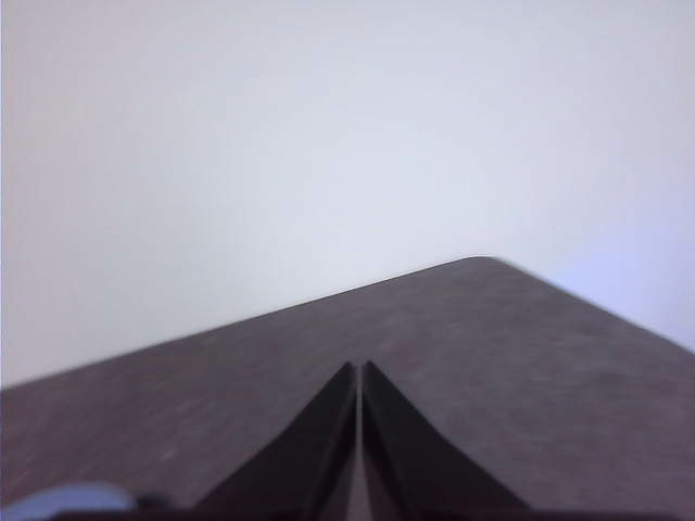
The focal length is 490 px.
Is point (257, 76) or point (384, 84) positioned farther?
point (384, 84)

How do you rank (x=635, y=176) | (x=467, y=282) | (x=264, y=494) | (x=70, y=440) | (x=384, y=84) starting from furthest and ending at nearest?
(x=635, y=176)
(x=467, y=282)
(x=384, y=84)
(x=70, y=440)
(x=264, y=494)

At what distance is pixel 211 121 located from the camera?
693mm

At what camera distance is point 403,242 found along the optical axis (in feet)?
2.846

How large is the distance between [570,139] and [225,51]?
2.042 feet

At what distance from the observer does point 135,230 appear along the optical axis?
2.328 ft

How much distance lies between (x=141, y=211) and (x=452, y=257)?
533 millimetres

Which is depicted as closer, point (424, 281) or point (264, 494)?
point (264, 494)

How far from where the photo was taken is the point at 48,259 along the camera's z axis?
2.243 ft

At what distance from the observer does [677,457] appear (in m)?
0.420

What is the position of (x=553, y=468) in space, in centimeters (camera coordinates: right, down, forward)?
(17.1, 18.3, 43.1)

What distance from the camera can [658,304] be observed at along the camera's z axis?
1.144 metres

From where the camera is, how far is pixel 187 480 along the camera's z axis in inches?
19.00

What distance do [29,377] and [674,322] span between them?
1.323 m

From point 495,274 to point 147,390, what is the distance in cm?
57.5

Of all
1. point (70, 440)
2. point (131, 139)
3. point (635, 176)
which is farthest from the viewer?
point (635, 176)

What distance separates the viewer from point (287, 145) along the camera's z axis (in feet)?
2.427

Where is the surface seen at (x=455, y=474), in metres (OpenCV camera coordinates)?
(0.015, 0.032, 0.073)

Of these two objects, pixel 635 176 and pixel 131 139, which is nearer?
pixel 131 139

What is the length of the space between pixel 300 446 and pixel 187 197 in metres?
0.690

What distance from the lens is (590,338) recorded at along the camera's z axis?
61.8cm

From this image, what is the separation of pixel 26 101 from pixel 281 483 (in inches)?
28.35

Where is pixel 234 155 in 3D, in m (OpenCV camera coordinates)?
(-0.180, -0.151, 0.719)
